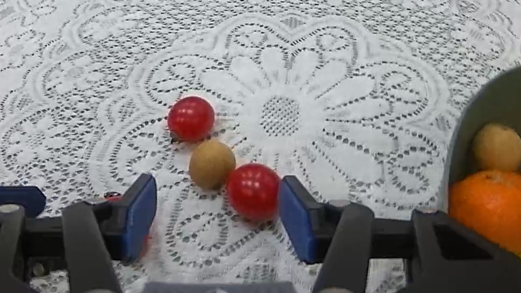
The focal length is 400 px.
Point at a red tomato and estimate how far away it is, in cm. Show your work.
Location: (252, 186)
Edges: (249, 219), (254, 163)
Apparent size = √((254 - 249)² + (219 - 163)²) = 56 px
Physical size ≈ 3.0 cm
Distance = focal length · physical size / apparent size = 400 · 3.0 / 56 = 21.4 cm
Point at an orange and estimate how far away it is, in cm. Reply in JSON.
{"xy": [491, 202], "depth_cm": 12.3}
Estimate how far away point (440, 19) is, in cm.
33.5
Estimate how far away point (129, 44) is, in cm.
35.0
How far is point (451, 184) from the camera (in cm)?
14.4
